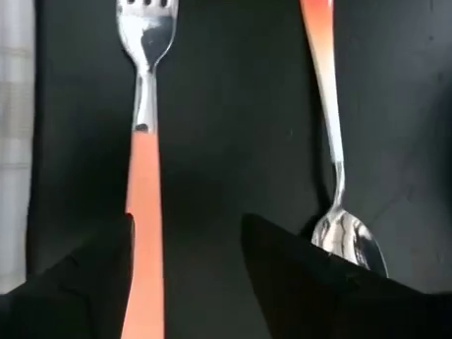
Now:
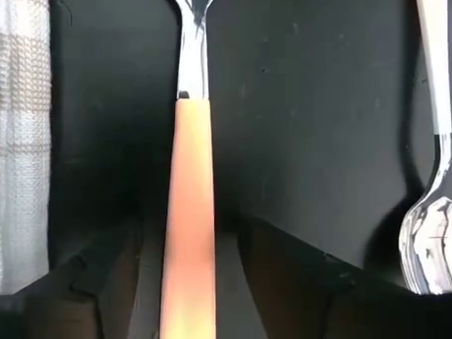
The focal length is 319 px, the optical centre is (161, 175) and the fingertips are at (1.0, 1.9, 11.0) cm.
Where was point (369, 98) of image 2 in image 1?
[284, 132]
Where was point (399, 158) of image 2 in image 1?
[310, 180]
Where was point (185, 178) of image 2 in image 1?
[140, 193]
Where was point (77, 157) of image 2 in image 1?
[52, 173]
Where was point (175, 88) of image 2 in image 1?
[131, 122]
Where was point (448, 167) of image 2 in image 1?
[344, 188]
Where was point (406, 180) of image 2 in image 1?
[316, 196]
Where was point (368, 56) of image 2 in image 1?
[280, 100]
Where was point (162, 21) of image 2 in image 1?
[121, 71]
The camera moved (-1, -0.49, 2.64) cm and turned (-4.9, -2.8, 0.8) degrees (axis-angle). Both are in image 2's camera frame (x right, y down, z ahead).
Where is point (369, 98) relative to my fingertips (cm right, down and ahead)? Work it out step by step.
In image 1: (284, 132)
Lens distortion: small
Without the rotation = (284, 132) rotated by (4.9, 2.8, -0.8) degrees = (304, 101)
Shift in x = 304 - 369 = -65 px
Pixels from centre = 304 - 161 = 143 px
Depth = (focal length · move right - pixels from centre · move ahead) / shift = (319 · (-1) - 143 · 2.64) / (-65) = (-319 - 377.52) / (-65) = -696.52 / (-65) = 10.7 cm
Right of the camera = (x - centre x) · depth / focal length = (369 - 161) · 10.7 / 319 = 7.0 cm
Down from the camera = (y - centre y) · depth / focal length = (98 - 175) · 10.7 / 319 = -2.6 cm
From the fingertips = (right, down, depth) - fingertips = (7.0, -2.6, 10.7) - (1.0, 1.9, 11.0) = (6.0, -4.5, -0.3) cm
Between the fingers? no
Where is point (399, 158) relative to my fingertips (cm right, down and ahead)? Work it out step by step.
In image 1: (310, 180)
Lens distortion: small
Without the rotation = (310, 180) rotated by (4.9, 2.8, -0.8) degrees = (330, 150)
Shift in x = 330 - 399 = -69 px
Pixels from centre = 330 - 161 = 169 px
Depth = (focal length · move right - pixels from centre · move ahead) / shift = (319 · (-1) - 169 · 2.64) / (-69) = (-319 - 446.16) / (-69) = -765.16 / (-69) = 11.1 cm
Right of the camera = (x - centre x) · depth / focal length = (399 - 161) · 11.1 / 319 = 8.3 cm
Down from the camera = (y - centre y) · depth / focal length = (158 - 175) · 11.1 / 319 = -0.6 cm
From the fingertips = (right, down, depth) - fingertips = (8.3, -0.6, 11.1) - (1.0, 1.9, 11.0) = (7.3, -2.5, 0.1) cm
Between the fingers? no
